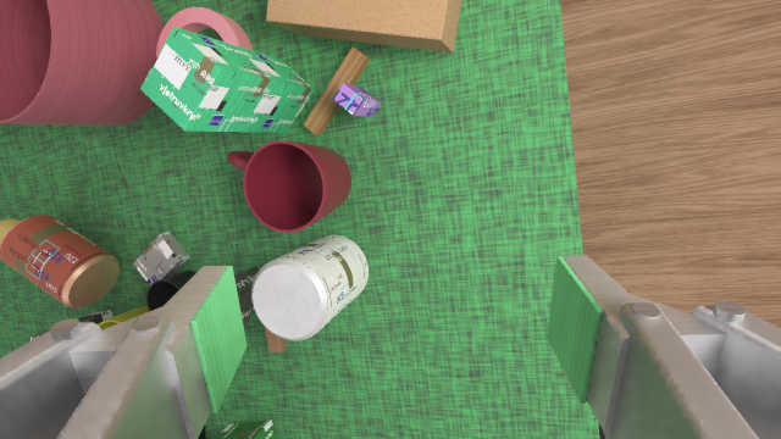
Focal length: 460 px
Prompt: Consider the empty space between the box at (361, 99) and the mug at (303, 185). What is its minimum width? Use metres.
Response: about 0.04 metres

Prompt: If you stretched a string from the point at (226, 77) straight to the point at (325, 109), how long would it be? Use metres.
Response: about 0.13 metres

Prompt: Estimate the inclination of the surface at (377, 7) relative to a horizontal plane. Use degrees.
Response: about 0 deg

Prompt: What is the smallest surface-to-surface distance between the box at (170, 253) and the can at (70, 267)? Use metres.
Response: about 0.03 metres

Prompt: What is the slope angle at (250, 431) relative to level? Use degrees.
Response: about 90 deg

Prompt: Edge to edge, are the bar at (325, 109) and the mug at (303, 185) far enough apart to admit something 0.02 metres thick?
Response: no

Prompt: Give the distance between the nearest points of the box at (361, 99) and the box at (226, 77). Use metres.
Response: about 0.04 metres

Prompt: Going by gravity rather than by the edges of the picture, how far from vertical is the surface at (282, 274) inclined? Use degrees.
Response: about 90 deg

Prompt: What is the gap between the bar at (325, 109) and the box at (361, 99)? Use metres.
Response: about 0.01 metres

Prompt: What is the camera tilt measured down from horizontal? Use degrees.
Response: about 70 deg

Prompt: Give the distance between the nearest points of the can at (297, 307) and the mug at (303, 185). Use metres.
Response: about 0.02 metres

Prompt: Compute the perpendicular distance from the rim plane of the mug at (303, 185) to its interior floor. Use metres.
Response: about 0.07 metres

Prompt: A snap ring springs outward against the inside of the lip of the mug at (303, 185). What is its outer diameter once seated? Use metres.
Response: about 0.08 metres

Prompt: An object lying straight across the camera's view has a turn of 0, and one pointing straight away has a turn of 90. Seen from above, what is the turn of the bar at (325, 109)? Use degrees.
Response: about 53 deg

